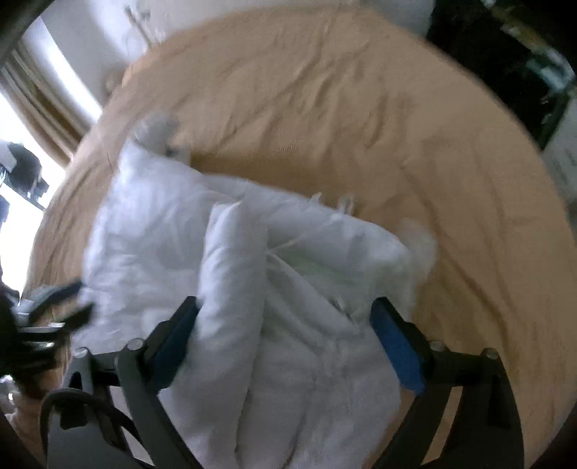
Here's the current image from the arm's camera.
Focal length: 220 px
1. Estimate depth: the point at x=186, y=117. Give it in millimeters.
436
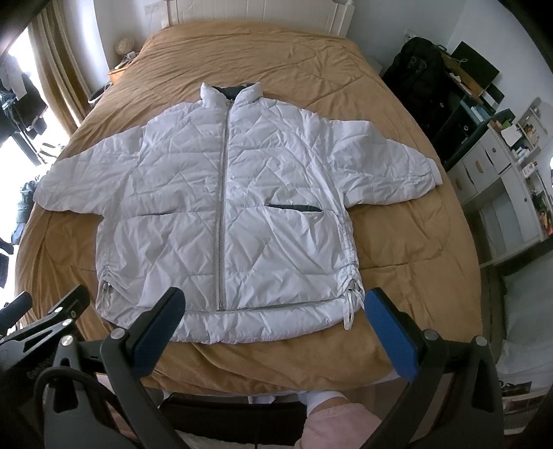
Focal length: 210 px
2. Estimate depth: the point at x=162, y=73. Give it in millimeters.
755
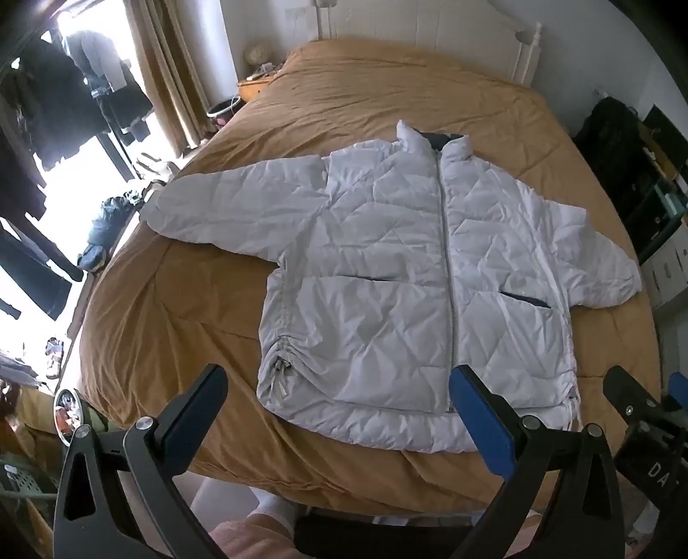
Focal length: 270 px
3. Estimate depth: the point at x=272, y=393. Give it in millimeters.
336
